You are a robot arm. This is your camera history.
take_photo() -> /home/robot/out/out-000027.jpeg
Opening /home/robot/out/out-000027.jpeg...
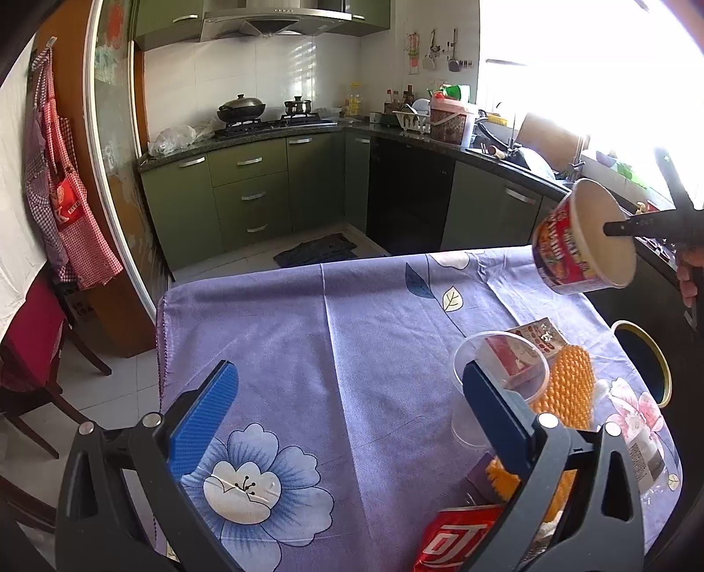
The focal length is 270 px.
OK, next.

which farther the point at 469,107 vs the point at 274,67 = point at 274,67
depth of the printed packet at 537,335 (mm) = 249
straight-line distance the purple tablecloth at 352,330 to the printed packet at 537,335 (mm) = 215
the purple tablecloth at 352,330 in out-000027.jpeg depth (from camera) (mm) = 301
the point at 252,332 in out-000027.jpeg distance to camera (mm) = 293
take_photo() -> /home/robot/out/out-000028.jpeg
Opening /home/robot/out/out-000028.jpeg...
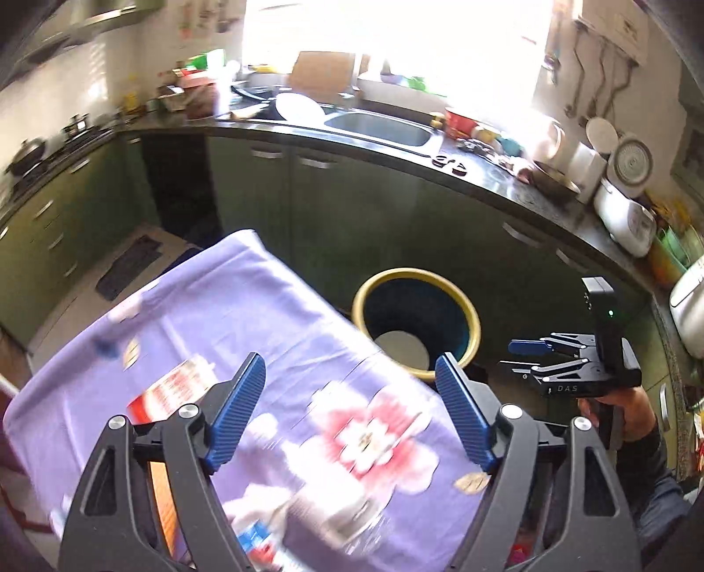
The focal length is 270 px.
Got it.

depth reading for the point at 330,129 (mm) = 696
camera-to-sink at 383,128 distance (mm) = 917
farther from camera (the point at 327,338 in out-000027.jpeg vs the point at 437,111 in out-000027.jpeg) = point at 437,111 in out-000027.jpeg
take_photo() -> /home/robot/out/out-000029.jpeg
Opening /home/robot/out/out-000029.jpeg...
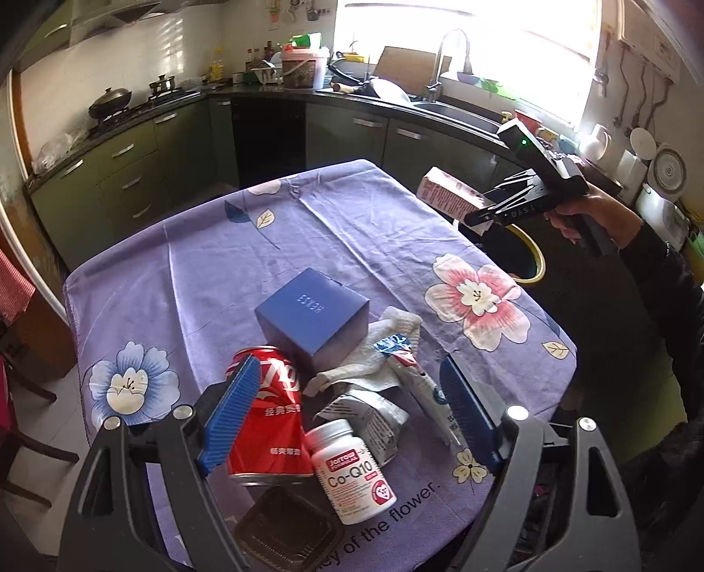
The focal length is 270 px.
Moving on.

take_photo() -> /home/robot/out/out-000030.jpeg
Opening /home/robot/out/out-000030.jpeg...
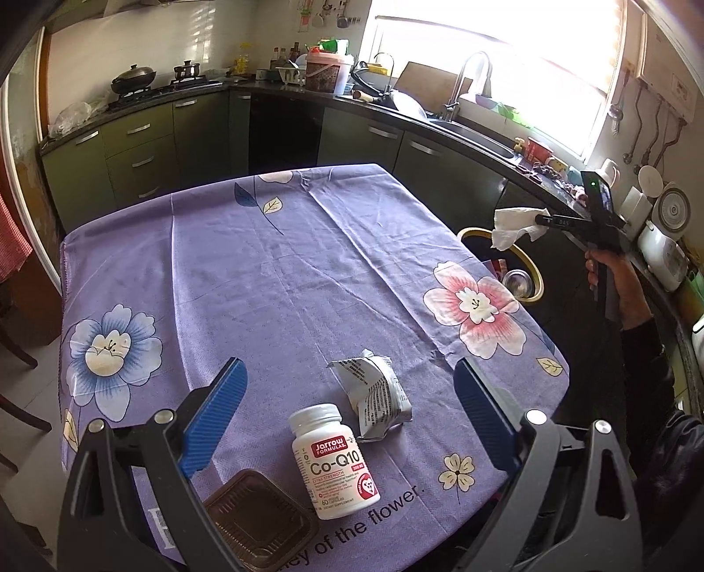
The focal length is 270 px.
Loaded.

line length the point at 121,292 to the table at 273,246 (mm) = 214
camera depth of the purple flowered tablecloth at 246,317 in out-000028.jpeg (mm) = 345
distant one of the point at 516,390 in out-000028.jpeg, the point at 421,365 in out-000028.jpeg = point at 516,390 in out-000028.jpeg
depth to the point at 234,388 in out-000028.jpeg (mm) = 89
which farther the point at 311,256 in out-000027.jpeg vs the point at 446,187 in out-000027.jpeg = point at 311,256 in out-000027.jpeg
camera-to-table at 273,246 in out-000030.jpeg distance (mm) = 346
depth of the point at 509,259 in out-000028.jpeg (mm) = 677
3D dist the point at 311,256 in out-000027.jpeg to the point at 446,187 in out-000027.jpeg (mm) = 941
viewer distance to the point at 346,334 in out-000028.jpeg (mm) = 349
